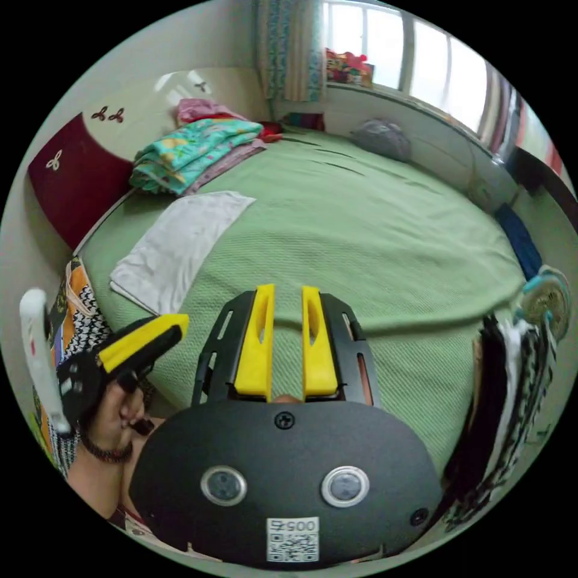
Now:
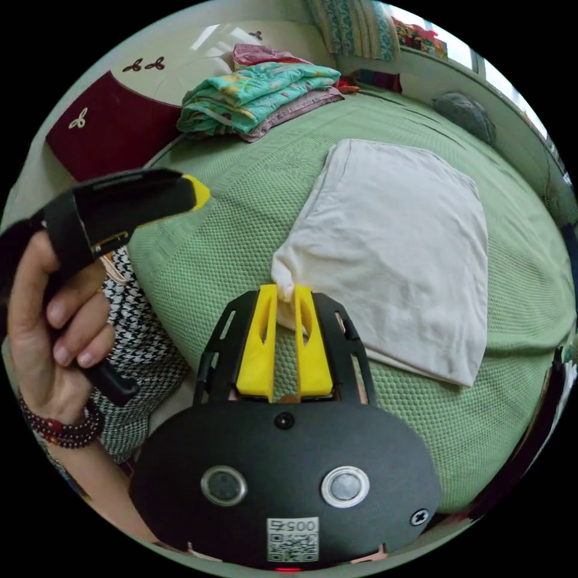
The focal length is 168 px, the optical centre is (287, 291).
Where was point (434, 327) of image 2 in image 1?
[285, 319]
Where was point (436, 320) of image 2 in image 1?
[286, 314]
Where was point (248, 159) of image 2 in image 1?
[179, 218]
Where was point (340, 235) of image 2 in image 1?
[225, 271]
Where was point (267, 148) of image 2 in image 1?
[193, 208]
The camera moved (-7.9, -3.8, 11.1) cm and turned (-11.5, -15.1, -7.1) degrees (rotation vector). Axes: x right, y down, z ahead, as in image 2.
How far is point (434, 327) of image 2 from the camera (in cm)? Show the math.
Match in image 1: (285, 319)
Lens distortion: too large to triangulate
Estimated depth ≈ 11.9 cm
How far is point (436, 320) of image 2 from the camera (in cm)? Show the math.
Match in image 1: (286, 314)
Lens distortion: too large to triangulate
Estimated depth ≈ 12.0 cm
